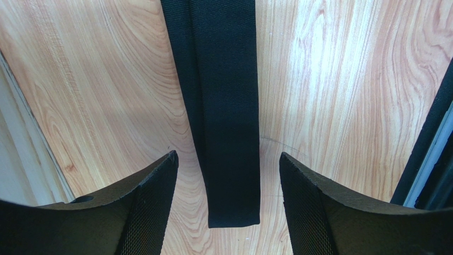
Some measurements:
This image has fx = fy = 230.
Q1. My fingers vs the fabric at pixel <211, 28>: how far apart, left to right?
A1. left by 0.009m

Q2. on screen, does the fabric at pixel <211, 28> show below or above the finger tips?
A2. above

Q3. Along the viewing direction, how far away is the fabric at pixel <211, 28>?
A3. 0.122m

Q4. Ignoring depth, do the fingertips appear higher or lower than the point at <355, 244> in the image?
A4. higher

